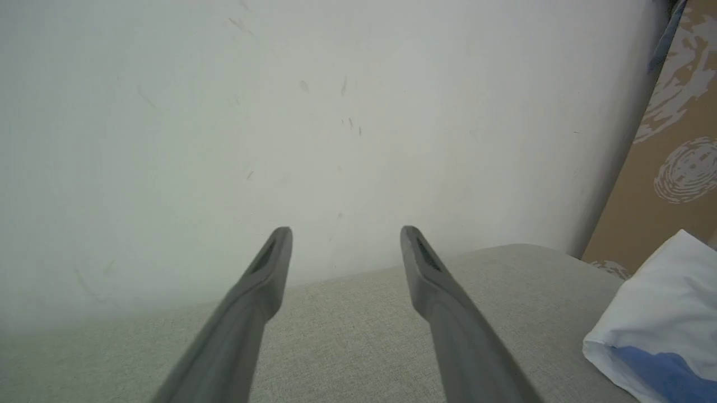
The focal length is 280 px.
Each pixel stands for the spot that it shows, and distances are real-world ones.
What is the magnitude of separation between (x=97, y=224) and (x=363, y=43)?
17.61 inches

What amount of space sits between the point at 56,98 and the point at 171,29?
0.149 m

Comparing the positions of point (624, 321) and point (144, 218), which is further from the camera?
point (144, 218)

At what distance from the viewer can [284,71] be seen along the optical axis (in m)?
0.382

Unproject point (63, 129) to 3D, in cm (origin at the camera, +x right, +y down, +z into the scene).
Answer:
(-34.0, -7.5, 30.4)

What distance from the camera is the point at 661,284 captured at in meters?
0.239

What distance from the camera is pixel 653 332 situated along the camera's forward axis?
22.6 centimetres

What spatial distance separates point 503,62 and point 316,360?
1.982 feet

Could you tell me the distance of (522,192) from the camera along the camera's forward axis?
72.3cm

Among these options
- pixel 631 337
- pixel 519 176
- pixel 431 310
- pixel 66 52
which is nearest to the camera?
pixel 431 310

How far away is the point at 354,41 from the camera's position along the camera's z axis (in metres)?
0.407

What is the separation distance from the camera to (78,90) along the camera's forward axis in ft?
0.977

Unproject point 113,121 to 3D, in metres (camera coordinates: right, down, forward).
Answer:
(-0.292, -0.087, 0.323)

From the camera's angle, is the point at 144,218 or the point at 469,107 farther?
the point at 469,107

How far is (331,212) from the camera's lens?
19.55 inches

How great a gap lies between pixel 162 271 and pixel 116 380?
0.217 metres

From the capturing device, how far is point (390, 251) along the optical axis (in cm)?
58.6
